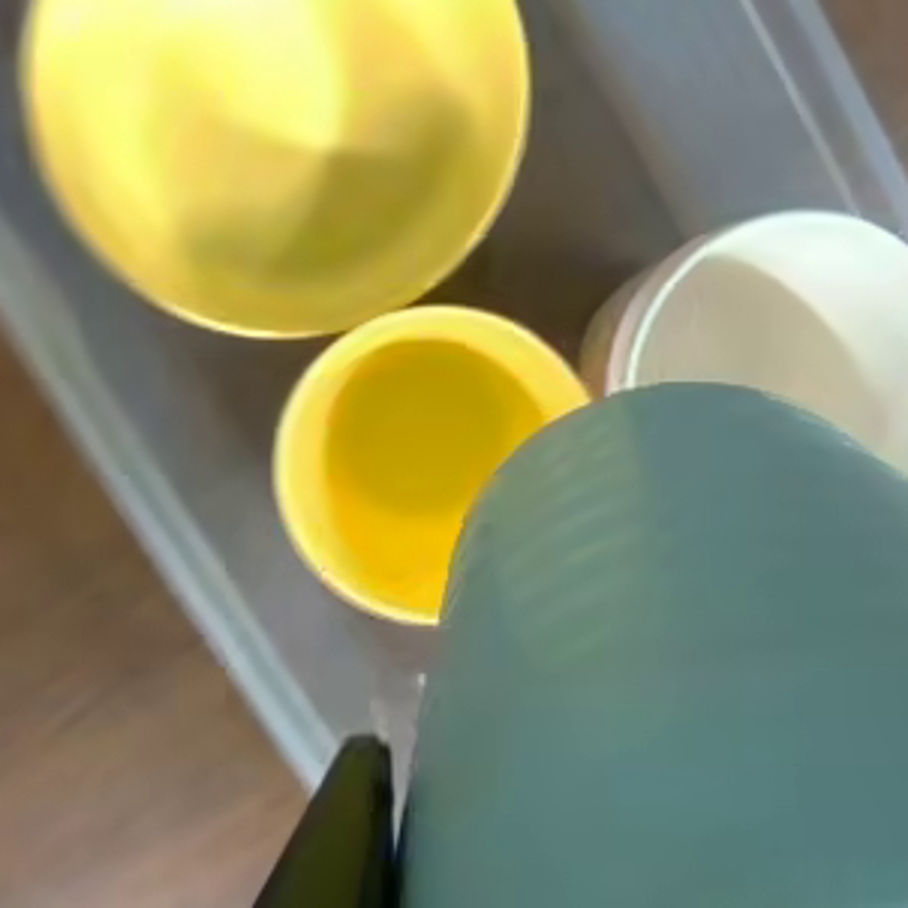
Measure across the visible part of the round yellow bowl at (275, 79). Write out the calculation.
Physical span ≈ 12.0 cm
Opposite edges: (28, 117), (524, 117)
Span in the image = 524 − 28 = 496 px
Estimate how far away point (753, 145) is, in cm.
31.5
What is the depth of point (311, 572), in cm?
32.3
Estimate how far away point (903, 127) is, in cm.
31.7
